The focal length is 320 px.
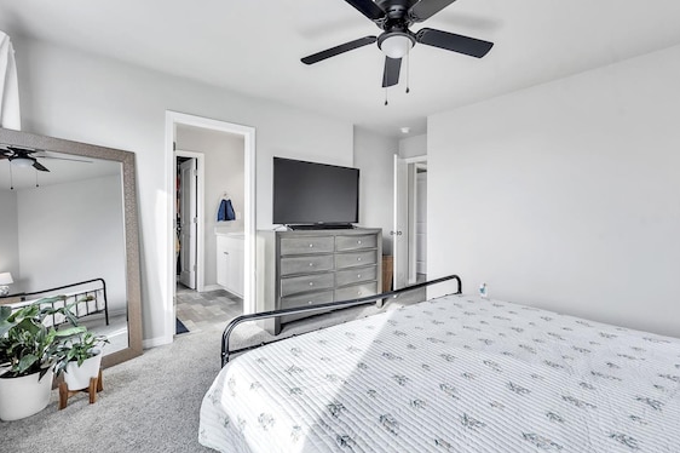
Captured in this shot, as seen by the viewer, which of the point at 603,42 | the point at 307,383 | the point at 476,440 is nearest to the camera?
the point at 476,440

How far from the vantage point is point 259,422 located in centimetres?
107

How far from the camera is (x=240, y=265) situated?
4370 millimetres

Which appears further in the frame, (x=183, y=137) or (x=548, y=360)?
(x=183, y=137)

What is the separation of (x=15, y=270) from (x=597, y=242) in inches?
173

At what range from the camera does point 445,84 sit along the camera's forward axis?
300 centimetres

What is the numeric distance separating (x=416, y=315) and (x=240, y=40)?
2302 millimetres

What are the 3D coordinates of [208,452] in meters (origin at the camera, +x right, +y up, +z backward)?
(-0.64, -1.12, -1.64)

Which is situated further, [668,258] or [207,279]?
[207,279]

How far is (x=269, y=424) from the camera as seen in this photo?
1027mm

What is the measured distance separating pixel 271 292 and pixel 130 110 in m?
2.07

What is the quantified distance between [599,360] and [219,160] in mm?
5057

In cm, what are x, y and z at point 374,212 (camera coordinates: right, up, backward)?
(55, 22, -492)

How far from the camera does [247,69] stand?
110 inches

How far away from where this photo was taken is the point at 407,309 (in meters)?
2.07

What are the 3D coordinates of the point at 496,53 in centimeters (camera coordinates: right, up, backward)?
(126, 138, -243)

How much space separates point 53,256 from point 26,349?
2.21ft

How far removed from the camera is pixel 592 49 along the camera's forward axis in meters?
2.31

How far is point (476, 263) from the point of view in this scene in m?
3.47

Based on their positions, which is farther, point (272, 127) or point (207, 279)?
point (207, 279)

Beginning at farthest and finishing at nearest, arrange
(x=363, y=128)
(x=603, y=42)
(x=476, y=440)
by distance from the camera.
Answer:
(x=363, y=128) > (x=603, y=42) > (x=476, y=440)

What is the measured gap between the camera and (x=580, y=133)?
2710 mm

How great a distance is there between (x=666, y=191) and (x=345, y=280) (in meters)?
3.01
